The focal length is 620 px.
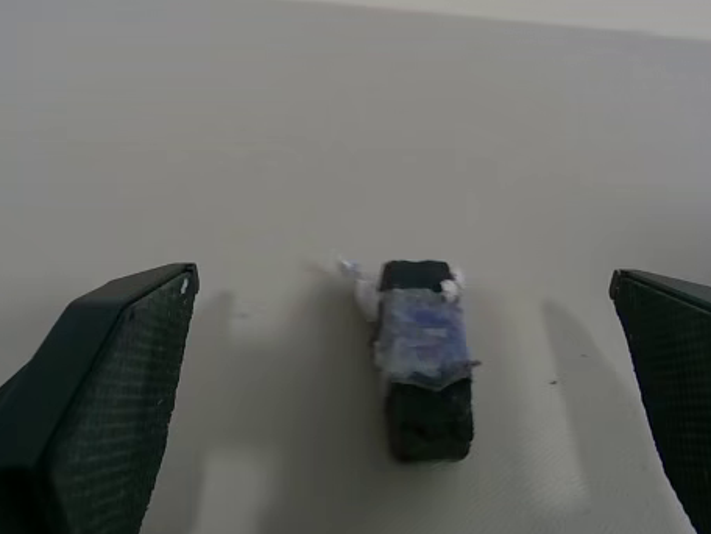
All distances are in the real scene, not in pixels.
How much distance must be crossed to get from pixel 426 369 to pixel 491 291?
1.44 inches

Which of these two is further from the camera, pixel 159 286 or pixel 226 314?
pixel 226 314

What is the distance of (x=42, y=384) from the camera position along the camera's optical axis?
0.213ft

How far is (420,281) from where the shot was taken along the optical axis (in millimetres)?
113

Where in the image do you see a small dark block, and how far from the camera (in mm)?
(424, 375), 100 mm

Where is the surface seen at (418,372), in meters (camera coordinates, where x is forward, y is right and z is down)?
(0.100, 0.010, 0.017)

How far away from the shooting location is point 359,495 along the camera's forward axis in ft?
0.338

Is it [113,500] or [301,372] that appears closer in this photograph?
[113,500]

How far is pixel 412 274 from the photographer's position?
0.114 metres

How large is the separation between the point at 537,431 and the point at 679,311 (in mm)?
40

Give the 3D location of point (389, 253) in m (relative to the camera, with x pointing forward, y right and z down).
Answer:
(0.135, 0.007, -0.003)

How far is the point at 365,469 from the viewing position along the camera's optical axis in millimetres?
106

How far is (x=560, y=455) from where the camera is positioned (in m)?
0.109

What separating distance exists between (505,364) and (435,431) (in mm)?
27

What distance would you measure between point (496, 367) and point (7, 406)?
0.278ft

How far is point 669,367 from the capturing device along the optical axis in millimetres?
85

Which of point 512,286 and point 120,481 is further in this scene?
point 512,286

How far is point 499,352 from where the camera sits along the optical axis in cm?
12.2
